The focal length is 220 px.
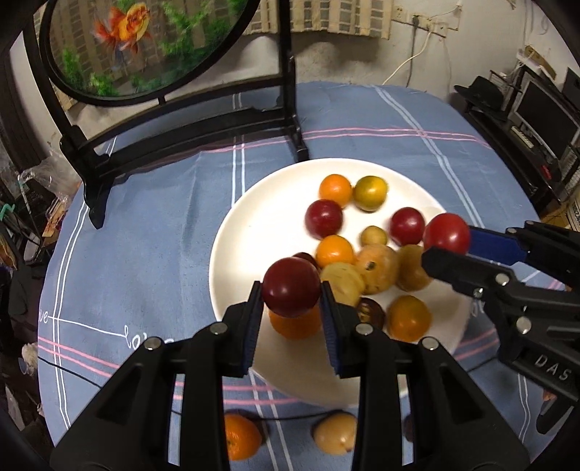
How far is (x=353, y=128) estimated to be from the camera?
32.1 cm

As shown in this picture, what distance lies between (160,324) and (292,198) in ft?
0.646

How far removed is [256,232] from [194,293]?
0.088 meters

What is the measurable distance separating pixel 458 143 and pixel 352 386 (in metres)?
0.418

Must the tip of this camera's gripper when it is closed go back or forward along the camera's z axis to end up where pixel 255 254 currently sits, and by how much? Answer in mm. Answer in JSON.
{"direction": "forward", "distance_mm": 84}

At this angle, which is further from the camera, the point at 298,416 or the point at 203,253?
the point at 203,253

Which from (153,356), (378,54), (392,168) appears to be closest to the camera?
(153,356)

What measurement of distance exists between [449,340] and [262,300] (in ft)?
0.549

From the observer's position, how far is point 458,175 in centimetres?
26.3

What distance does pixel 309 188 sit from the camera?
250 millimetres

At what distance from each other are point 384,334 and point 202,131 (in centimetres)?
32.1

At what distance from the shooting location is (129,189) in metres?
0.286

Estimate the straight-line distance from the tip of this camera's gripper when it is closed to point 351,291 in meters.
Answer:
0.050

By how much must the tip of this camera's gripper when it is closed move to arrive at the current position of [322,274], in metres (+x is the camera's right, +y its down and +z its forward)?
(0.025, -0.001, 0.032)

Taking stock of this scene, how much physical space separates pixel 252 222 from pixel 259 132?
194 mm

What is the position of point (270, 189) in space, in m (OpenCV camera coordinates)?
(-0.020, -0.043, 0.239)

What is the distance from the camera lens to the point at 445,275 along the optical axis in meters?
0.091

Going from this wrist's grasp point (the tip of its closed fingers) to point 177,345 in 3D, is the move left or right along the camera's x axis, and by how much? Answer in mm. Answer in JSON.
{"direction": "left", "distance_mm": 43}

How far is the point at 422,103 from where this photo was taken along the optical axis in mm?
374

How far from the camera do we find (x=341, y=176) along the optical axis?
0.230 meters

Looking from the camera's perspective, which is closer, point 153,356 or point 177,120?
point 153,356

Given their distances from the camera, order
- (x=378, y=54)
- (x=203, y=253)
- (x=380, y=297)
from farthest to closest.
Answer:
(x=378, y=54) → (x=203, y=253) → (x=380, y=297)

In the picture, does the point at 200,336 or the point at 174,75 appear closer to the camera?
the point at 200,336

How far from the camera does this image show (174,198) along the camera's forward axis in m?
0.266

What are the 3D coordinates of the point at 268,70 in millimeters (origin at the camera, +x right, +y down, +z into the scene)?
(-89, -658, 748)

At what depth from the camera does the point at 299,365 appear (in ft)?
0.516

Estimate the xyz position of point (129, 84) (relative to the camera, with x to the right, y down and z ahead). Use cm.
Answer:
(-20.3, -18.4, 18.1)
